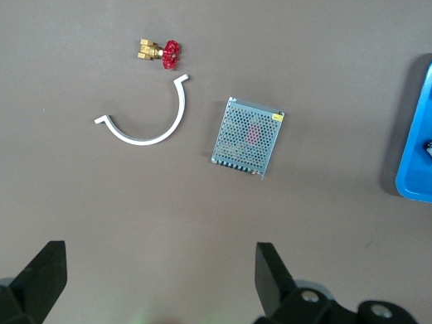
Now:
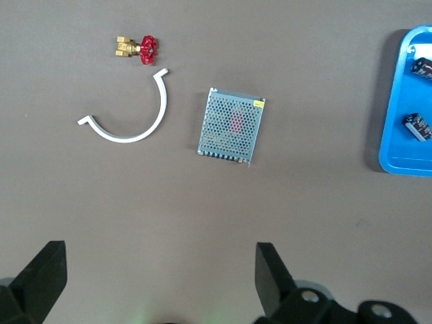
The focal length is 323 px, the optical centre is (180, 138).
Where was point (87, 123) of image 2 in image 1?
[103, 122]
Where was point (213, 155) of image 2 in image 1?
[227, 164]
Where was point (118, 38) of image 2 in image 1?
[142, 41]
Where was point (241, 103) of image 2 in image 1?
[260, 116]
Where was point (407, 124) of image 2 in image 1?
[429, 149]
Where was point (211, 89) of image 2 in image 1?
[231, 98]
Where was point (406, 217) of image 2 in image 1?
[419, 244]
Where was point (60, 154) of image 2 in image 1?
[74, 151]
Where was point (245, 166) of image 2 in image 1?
[258, 178]
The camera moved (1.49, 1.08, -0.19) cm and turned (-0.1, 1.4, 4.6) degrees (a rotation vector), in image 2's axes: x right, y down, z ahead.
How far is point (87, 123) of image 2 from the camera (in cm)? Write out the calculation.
In image 1: (103, 122)
Lens distortion: small
Without the rotation = (103, 122) rotated by (0.1, -1.4, -4.6) degrees = (94, 128)
Shift in x = 94 − 87 = 7 px, too small to triangulate
Depth by eye ≈ 64.1 cm
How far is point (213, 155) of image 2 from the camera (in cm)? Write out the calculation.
In image 1: (227, 164)
Lens distortion: small
Without the rotation = (227, 164) rotated by (0.1, -1.4, -4.6) degrees = (221, 160)
Shift in x = 221 − 213 = 8 px, too small to triangulate
Depth by eye ≈ 60.9 cm
